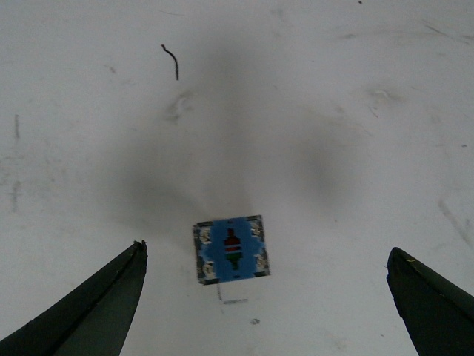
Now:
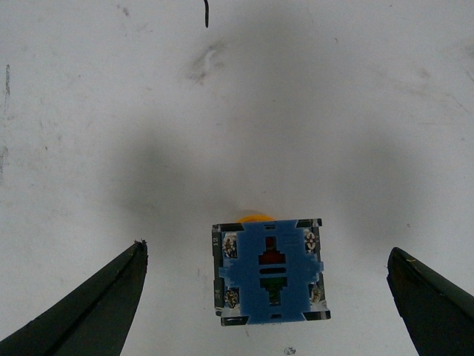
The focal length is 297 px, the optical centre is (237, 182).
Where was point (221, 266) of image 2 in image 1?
[200, 249]
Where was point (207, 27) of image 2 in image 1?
[177, 80]
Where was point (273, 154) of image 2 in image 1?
[234, 174]
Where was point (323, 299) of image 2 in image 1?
[267, 266]
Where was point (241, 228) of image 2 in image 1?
[212, 224]
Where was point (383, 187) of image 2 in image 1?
[316, 194]
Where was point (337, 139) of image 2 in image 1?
[280, 160]
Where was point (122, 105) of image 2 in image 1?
[114, 143]
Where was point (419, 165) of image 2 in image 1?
[340, 176]
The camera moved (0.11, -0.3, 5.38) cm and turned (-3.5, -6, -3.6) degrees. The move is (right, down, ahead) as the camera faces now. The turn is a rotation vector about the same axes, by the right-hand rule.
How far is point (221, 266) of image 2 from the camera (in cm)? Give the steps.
Same point in image 1: (200, 249)
Lens distortion: small
With the camera's turn undone = (200, 249) rotated by (3.5, 6, 3.6) degrees = (228, 228)
Shift in y = 228 − 266 = -38 px
Pixels from centre = 228 − 182 = 46 px
Depth = (focal length × move down − pixels from centre × move ahead) / shift = (297 × (-0.3) − 46 × 5.38) / (-38) = (-89.1 − 247.48) / (-38) = -336.58 / (-38) = 8.9 cm
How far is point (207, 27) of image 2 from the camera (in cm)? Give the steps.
Same point in image 1: (177, 80)
Lens distortion: small
With the camera's turn undone = (177, 80) rotated by (3.5, 6, 3.6) degrees = (215, 58)
Shift in y = 58 − 27 = 31 px
Pixels from centre = 58 − 182 = -124 px
Depth = (focal length × move down − pixels from centre × move ahead) / shift = (297 × (-0.3) − (-124) × 5.38) / 31 = (-89.1 − (-667.12)) / 31 = 578.02 / 31 = 18.6 cm
